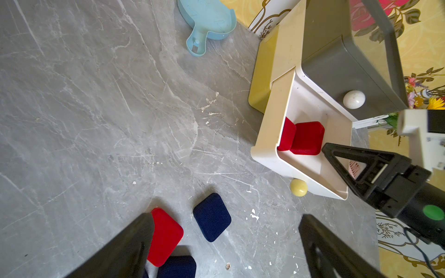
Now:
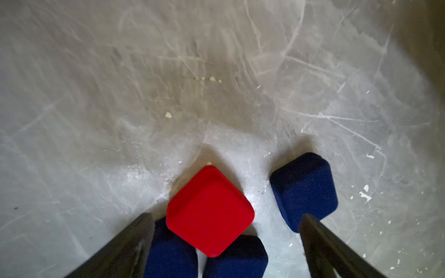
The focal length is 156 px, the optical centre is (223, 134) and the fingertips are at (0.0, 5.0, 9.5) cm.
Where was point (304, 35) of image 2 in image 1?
[199, 140]
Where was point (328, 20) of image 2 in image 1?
[209, 133]
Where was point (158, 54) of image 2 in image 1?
[131, 155]
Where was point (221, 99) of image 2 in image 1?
[162, 171]
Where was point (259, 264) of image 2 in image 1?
[190, 269]
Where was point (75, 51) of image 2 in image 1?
[91, 158]
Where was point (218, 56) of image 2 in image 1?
[160, 153]
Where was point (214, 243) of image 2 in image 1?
[160, 257]
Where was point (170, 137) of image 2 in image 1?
[134, 194]
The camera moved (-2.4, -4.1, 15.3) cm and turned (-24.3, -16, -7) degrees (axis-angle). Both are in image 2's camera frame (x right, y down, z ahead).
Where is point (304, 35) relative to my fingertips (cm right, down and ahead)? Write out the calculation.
In image 1: (199, 140)
Lens distortion: small
With the camera's turn undone = (199, 140) rotated by (24.3, 16, 7) degrees = (247, 70)
Parallax in x = 247 − 304 = -57 px
Pixels from centre = 247 − 223 = 24 px
Depth = (focal length × move right − pixels from centre × move ahead) / parallax = (156 × (-2.4) − 24 × 15.3) / (-57) = (-374.4 − 367.2) / (-57) = -741.6 / (-57) = 13.0 cm
Right of the camera ≈ 6.7 cm
Down from the camera ≈ -7.8 cm
From the fingertips = (right, down, depth) − fingertips = (6.7, -7.8, 13.0) − (0.0, 5.0, 9.5) = (6.7, -12.8, 3.5) cm
Would the fingertips close on that exact spot? no
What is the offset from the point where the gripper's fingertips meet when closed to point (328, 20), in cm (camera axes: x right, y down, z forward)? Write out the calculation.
In image 1: (209, 133)
Lens distortion: small
With the camera's turn undone = (209, 133) rotated by (24.3, 16, 7) degrees = (259, 62)
Parallax in x = 259 − 328 = -69 px
Pixels from centre = 259 − 223 = 36 px
Depth = (focal length × move right − pixels from centre × move ahead) / parallax = (156 × (-2.4) − 36 × 15.3) / (-69) = (-374.4 − 550.8) / (-69) = -925.2 / (-69) = 13.4 cm
Right of the camera ≈ 9.0 cm
Down from the camera ≈ -9.2 cm
From the fingertips = (right, down, depth) − fingertips = (9.0, -9.2, 13.4) − (0.0, 5.0, 9.5) = (9.0, -14.2, 3.9) cm
Would the fingertips close on that exact spot? no
